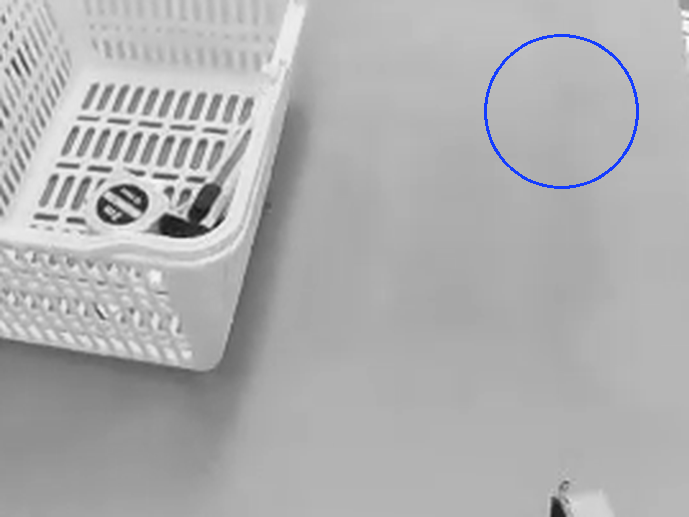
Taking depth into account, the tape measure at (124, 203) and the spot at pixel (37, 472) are 8 inches apart.
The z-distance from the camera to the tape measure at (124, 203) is 26 inches.
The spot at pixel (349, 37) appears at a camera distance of 32 inches.
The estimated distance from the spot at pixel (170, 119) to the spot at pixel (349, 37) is 7 inches.
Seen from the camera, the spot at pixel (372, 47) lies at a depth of 32 inches.
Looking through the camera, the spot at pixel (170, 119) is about 29 inches away.
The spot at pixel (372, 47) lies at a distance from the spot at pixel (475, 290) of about 10 inches.
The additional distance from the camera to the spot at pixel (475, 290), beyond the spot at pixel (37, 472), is 4 inches.
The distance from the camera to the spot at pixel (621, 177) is 29 inches.
